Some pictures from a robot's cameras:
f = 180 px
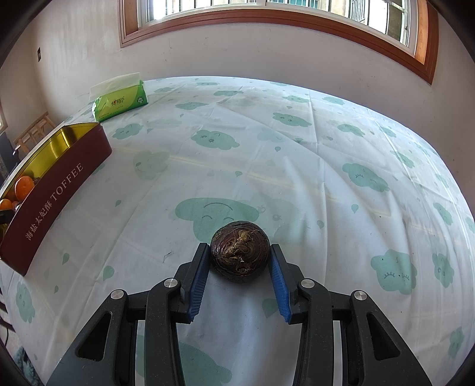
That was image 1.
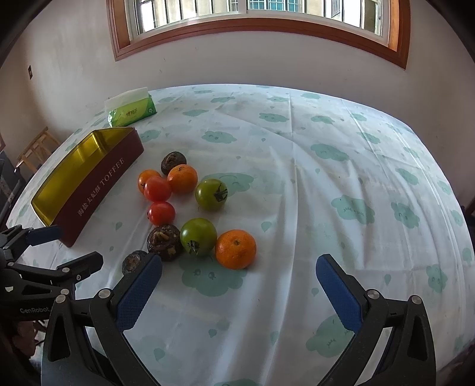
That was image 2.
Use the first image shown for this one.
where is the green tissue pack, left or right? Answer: Left.
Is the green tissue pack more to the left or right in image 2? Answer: Left.
